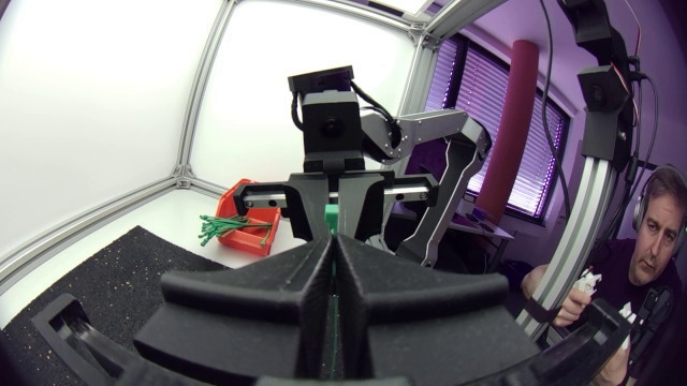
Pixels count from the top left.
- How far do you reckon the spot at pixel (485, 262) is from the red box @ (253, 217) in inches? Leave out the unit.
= 63
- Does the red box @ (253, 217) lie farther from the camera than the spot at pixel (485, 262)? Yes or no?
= no
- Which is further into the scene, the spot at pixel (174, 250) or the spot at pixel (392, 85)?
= spot at pixel (392, 85)
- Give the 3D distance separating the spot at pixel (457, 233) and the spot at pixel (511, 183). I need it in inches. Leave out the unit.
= 31
